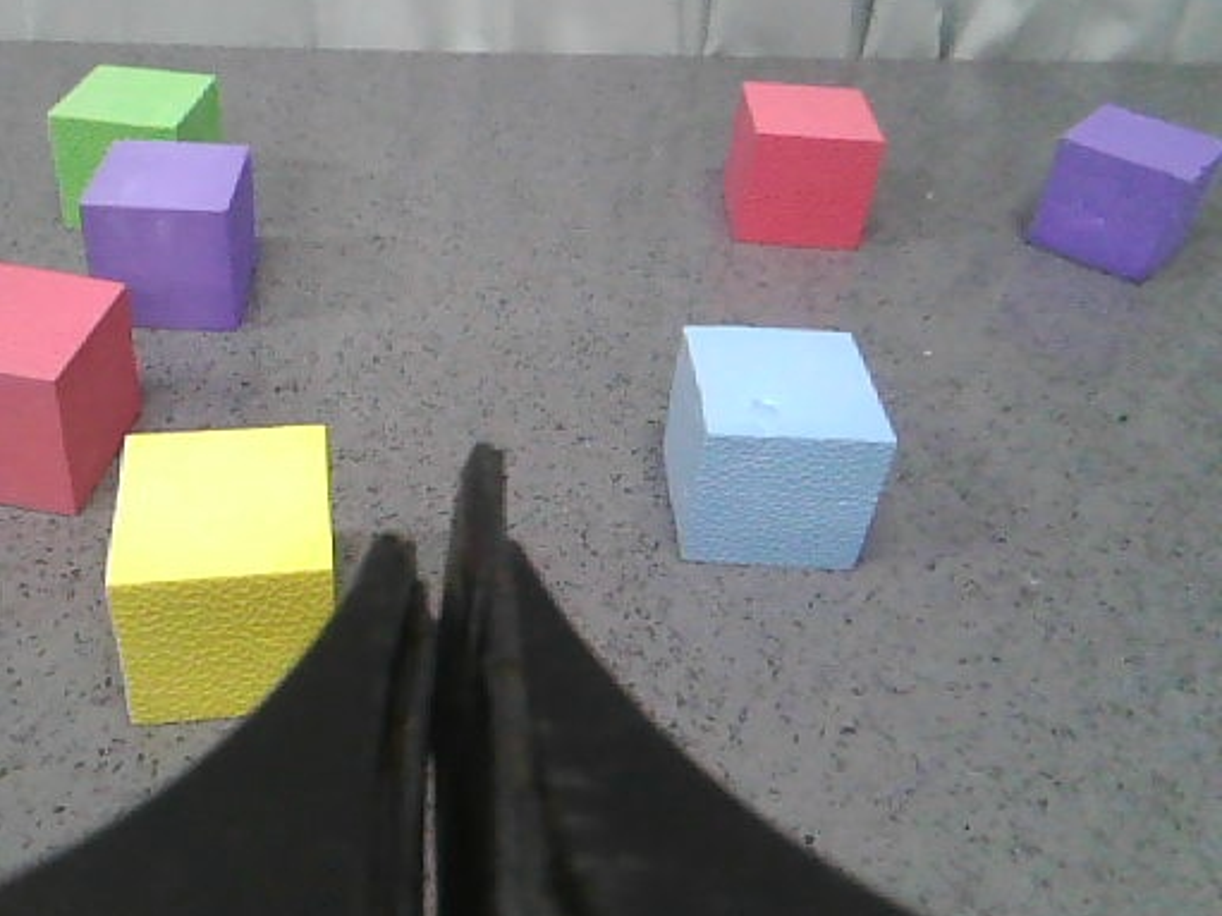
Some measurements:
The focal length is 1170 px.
1. If the red cube near 13,371 were moved slightly leftward in the frame, would it get farther from the yellow cube near 221,563 in the image?
yes
2. Which of the two gets the smaller horizontal pixel coordinate, the red cube near 13,371 or the yellow cube near 221,563?
the red cube
3. Once the picture is rotated 180 degrees, which would have the larger top-origin y pixel value, the yellow cube near 221,563 or the red cube near 13,371?
the red cube
